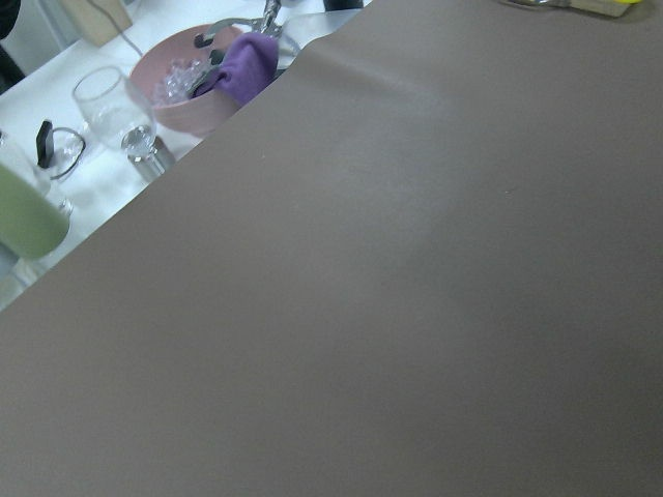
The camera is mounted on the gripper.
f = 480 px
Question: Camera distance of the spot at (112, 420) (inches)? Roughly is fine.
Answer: Estimated at 17 in.

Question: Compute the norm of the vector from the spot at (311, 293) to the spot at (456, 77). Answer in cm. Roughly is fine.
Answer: Around 31 cm.

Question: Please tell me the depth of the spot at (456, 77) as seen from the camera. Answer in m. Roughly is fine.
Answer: The camera is 0.56 m from the spot at (456, 77).

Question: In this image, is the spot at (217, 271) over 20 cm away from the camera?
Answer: yep

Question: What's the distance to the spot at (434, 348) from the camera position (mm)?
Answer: About 377 mm.

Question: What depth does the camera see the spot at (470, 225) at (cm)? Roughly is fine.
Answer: It's about 43 cm away.

